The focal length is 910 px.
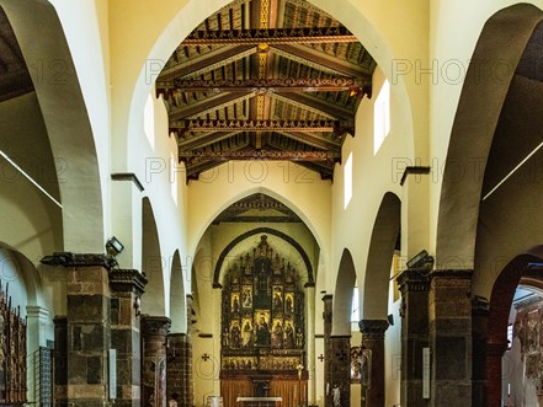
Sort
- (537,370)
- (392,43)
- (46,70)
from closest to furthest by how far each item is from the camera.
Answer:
(46,70), (392,43), (537,370)

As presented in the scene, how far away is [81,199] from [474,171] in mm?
5294

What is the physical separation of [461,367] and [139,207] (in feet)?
17.9

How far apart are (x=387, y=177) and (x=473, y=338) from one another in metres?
3.85

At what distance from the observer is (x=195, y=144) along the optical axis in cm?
2522

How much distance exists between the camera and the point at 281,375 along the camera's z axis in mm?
35530

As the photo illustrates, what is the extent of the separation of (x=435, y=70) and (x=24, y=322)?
11.6 meters

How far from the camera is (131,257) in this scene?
13300mm

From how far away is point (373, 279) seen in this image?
19294 mm

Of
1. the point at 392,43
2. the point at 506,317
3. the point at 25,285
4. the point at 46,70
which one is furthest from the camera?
the point at 25,285

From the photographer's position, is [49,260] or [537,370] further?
[537,370]

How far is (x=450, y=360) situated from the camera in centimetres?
1197

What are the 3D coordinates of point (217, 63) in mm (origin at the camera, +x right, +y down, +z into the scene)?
(-1139, -2951, 19105)

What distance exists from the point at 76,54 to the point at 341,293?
1613 cm

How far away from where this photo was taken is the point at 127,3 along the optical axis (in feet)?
43.1

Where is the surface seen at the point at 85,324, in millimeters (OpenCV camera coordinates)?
(-2469, 1602, 12054)

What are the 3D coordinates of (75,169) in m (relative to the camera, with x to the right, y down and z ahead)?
(-2.65, -0.47, 12.27)

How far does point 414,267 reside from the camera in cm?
1267

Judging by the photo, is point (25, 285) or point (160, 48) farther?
point (25, 285)

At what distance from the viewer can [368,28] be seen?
13.3m

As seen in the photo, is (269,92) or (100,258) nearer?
(100,258)

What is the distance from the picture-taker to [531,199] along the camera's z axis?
45.4 feet

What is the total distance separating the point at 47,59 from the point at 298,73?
10.7m
